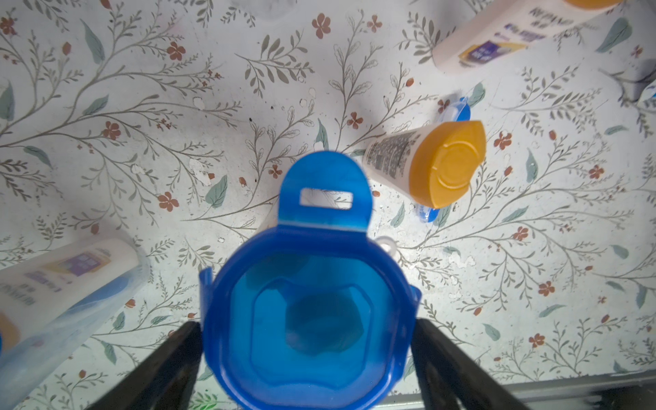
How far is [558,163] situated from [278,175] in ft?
0.883

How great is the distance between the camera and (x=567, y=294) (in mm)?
250

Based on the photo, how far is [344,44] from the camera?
19.6 cm

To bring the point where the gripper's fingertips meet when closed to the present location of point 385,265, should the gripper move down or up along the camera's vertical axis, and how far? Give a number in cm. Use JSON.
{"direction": "up", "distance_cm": 3.0}

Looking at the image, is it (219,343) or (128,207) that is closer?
(219,343)

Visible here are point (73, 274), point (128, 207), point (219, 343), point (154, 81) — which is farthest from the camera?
point (128, 207)

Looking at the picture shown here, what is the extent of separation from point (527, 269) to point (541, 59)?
0.625 ft

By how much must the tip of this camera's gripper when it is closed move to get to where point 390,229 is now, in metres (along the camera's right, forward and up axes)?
(0.079, 0.135, 0.026)

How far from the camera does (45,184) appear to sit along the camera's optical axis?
0.712 feet

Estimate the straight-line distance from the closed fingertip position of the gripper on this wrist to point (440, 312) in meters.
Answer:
0.221

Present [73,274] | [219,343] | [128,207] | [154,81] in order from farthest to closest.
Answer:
[128,207] > [154,81] > [73,274] > [219,343]

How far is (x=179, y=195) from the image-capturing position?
22.1 cm

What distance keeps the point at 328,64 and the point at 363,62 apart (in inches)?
1.20

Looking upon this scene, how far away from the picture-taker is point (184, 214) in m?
0.225

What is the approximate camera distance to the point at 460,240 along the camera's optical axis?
0.235 metres

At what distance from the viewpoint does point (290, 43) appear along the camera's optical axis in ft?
0.639

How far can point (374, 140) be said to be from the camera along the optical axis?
210 millimetres

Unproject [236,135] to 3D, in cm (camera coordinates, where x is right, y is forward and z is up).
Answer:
(-6.9, 21.0, 5.8)

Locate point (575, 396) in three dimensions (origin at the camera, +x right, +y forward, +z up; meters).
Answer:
(0.322, 0.280, -0.221)

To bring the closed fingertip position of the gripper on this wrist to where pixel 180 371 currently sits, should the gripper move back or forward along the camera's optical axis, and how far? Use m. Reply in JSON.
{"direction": "back", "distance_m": 0.026}

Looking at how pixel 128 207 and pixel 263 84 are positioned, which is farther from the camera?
pixel 128 207

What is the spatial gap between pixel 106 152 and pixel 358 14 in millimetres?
251

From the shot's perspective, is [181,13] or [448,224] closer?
[181,13]

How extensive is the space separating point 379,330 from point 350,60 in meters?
0.196

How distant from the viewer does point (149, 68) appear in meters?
0.197

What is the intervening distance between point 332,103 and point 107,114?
20.1 cm

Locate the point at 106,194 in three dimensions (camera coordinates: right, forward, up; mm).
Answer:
(-197, 220, 8)
